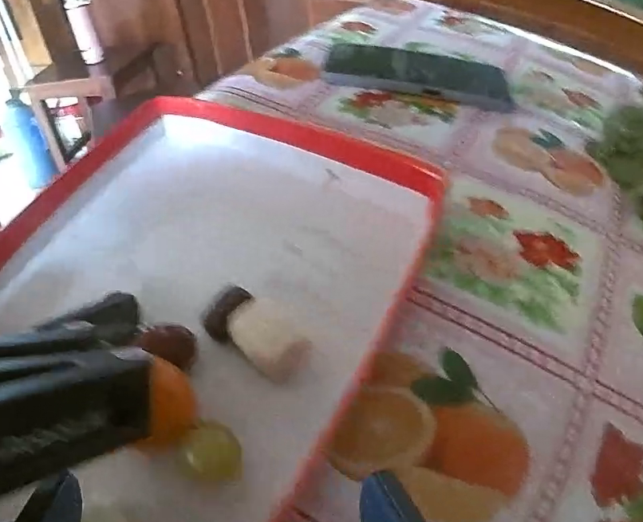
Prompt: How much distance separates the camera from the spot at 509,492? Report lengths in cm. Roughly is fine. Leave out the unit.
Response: 17

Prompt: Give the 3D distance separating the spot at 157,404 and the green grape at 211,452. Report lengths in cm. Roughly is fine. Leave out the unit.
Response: 3

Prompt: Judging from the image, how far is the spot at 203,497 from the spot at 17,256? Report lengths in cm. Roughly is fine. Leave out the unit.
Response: 18

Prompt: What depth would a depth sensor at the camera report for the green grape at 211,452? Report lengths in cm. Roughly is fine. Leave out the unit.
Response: 16

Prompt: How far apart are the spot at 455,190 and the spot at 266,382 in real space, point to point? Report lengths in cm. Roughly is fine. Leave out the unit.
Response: 18

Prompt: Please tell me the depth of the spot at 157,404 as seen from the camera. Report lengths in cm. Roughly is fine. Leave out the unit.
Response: 16

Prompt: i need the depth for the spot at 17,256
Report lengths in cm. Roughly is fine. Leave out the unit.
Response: 24

